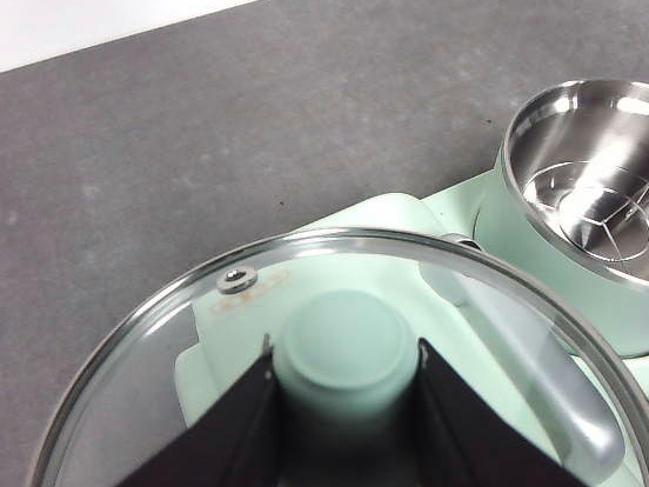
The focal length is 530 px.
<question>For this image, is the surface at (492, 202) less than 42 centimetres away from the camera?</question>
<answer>yes</answer>
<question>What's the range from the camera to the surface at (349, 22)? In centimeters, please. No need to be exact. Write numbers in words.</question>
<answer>sixty centimetres</answer>
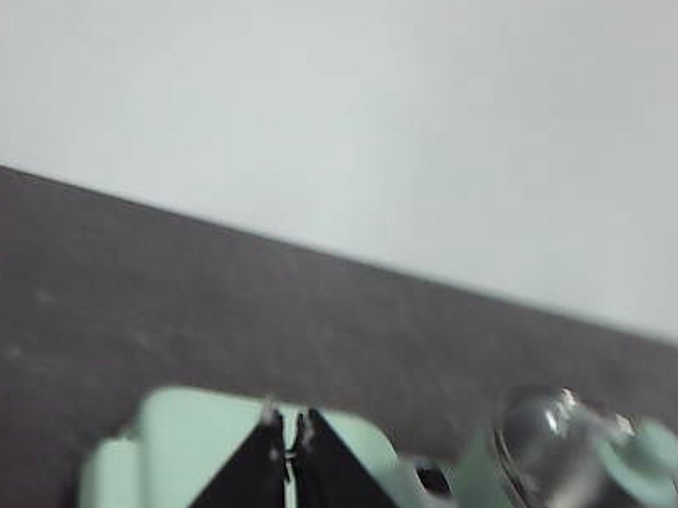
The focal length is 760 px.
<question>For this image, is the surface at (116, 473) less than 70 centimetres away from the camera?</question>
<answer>yes</answer>
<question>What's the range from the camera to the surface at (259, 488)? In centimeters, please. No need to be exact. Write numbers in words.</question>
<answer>nine centimetres</answer>
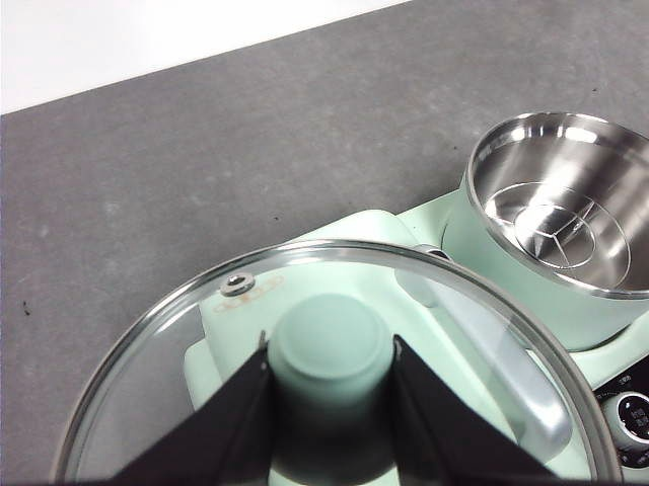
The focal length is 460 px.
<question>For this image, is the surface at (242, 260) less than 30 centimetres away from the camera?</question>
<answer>yes</answer>
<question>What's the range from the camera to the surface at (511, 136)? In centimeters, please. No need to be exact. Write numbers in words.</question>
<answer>thirty-three centimetres</answer>
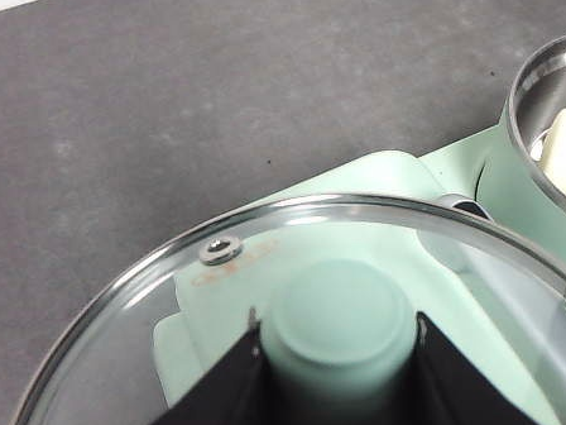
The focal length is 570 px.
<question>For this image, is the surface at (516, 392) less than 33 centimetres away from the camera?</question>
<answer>yes</answer>
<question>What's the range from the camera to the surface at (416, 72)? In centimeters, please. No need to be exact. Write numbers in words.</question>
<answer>fifty-one centimetres</answer>
